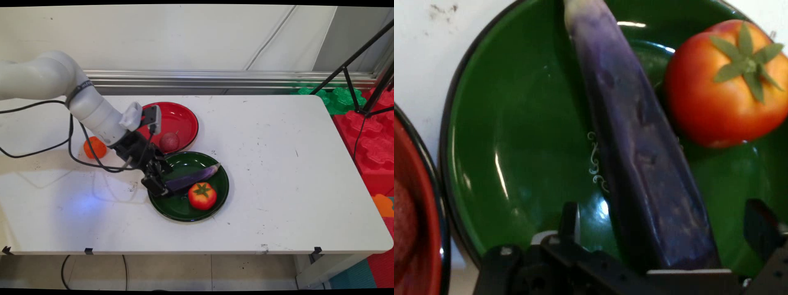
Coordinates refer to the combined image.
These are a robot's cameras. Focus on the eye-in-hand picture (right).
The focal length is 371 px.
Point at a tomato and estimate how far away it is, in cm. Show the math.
Position in the image: (726, 86)
Opposite edges: (702, 32), (757, 138)
Span in pixels = √((757 − 702)² + (138 − 32)²) = 119 px
Physical span ≈ 6.8 cm
Depth = focal length × physical span / span in pixels = 371 × 6.8 / 119 = 21.2 cm
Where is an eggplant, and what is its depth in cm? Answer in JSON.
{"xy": [640, 141], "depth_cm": 20.4}
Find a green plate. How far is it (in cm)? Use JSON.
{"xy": [518, 154], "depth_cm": 22.5}
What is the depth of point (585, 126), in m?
0.240
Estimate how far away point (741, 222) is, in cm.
23.9
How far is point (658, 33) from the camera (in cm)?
26.3
